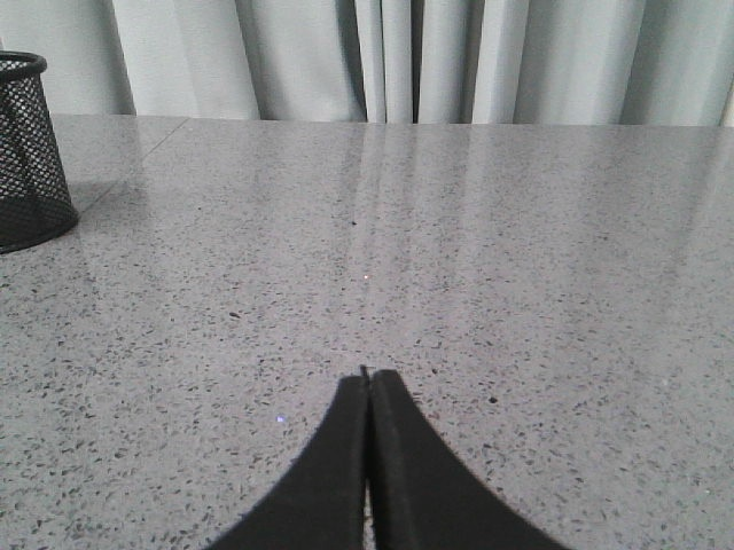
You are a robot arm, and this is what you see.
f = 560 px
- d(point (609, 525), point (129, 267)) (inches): 10.2
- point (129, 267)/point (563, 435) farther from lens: point (129, 267)
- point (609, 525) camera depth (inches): 6.9
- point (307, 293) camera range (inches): 11.4
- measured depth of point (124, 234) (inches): 13.6
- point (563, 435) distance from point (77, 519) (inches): 6.5
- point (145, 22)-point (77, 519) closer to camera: point (77, 519)
